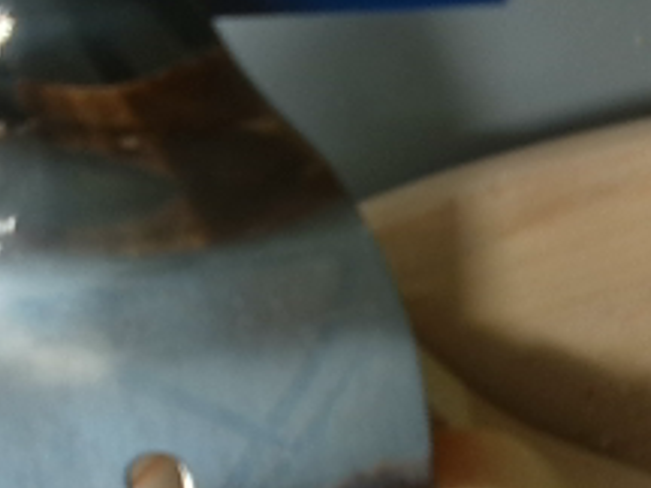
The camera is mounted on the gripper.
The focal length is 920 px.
Does the surface at (x=221, y=477) appear closer to the camera than the surface at (x=396, y=146) in this picture? Yes
What's the distance from my viewpoint to the surface at (x=459, y=344)? The distance between the lens and the surface at (x=459, y=344) is 3.9in.
Give me the range from the camera to the surface at (x=281, y=40). Along the camera's viewing axis, the surface at (x=281, y=40) is 4.2in out.
Tell me the distance from the viewpoint to the surface at (x=76, y=453). The camera sees the surface at (x=76, y=453) at a depth of 2.9in.
What's the distance to the surface at (x=155, y=341) from the camera position? Relative to the camera, the surface at (x=155, y=341) sits at a depth of 2.9in.
distance from camera to the surface at (x=200, y=332)? In this image, the depth of the surface at (x=200, y=332) is roughly 2.9in.
